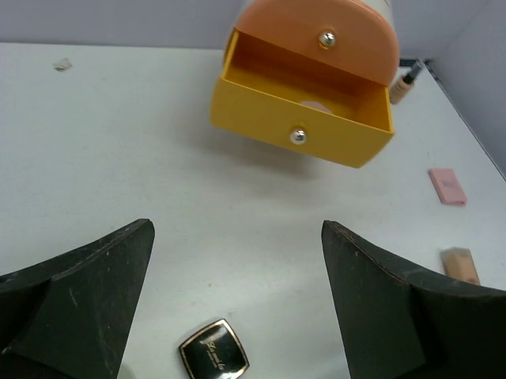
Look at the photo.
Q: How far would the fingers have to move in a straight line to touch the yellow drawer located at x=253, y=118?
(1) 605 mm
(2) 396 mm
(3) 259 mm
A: (3) 259 mm
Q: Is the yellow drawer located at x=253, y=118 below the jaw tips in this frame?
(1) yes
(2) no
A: (2) no
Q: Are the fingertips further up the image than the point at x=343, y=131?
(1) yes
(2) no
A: (2) no
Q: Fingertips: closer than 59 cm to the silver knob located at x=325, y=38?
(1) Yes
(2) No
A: (1) Yes
